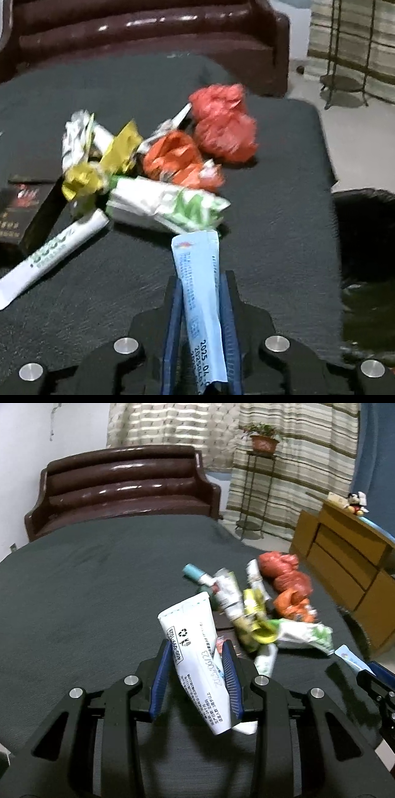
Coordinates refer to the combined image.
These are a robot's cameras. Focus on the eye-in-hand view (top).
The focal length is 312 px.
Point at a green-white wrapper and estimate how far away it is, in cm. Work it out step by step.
Pixel: (168, 210)
Opposite edges: (163, 226), (172, 184)
Span in pixels = √((172 - 163)² + (226 - 184)²) = 43 px
Real span ≈ 2.4 cm
Distance from the camera = focal length · real span / span in pixels = 312 · 2.4 / 43 = 17.4 cm
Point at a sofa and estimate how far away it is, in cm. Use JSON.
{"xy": [140, 15], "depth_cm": 178.2}
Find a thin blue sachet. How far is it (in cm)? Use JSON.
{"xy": [197, 273], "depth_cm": 11.6}
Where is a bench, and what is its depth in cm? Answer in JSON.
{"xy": [271, 233], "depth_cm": 18.6}
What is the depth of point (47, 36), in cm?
170.1
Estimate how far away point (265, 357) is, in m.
0.071
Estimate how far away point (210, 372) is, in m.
0.089
